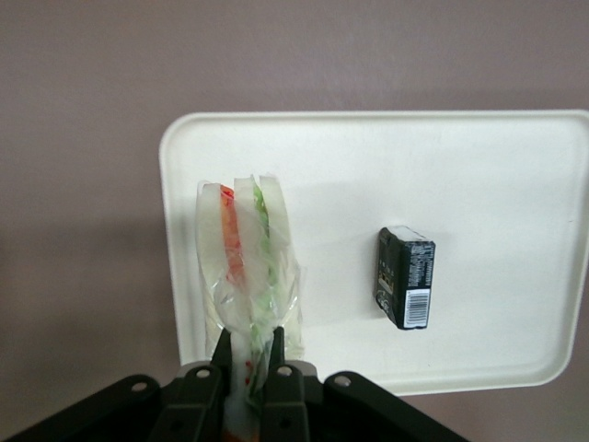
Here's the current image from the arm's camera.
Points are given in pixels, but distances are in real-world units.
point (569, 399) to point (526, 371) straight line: 6.2 cm
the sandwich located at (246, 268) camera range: 16.2 cm
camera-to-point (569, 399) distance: 37.9 cm
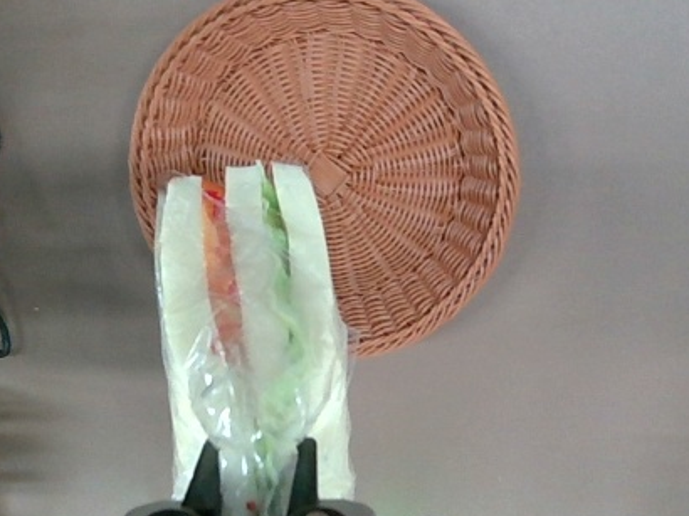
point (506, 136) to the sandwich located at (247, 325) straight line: 35.6 cm
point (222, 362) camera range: 15.1 cm
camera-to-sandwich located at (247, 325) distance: 15.6 cm
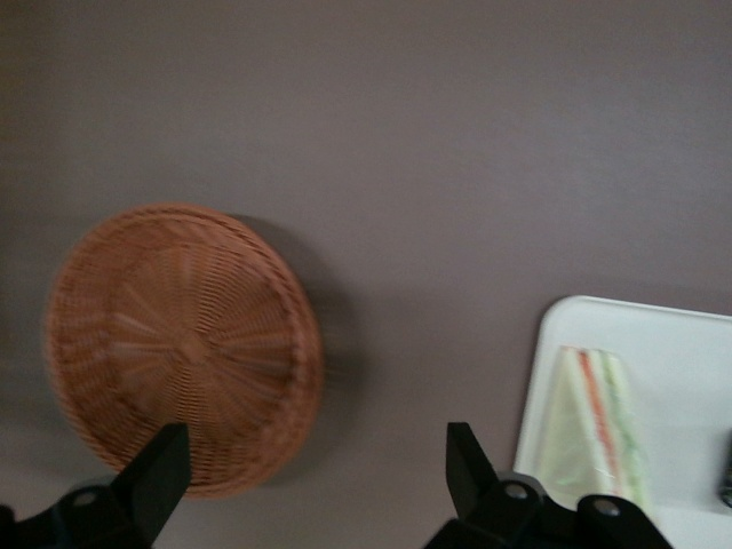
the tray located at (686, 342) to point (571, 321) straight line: 10.0 cm
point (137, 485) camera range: 11.7 cm
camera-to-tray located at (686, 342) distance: 39.4 cm
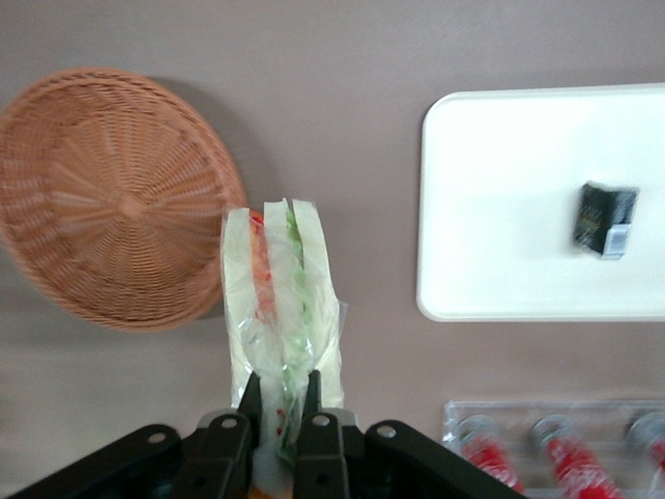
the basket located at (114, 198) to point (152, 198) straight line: 4.8 cm
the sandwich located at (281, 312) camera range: 15.6 cm
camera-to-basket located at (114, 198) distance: 47.9 cm
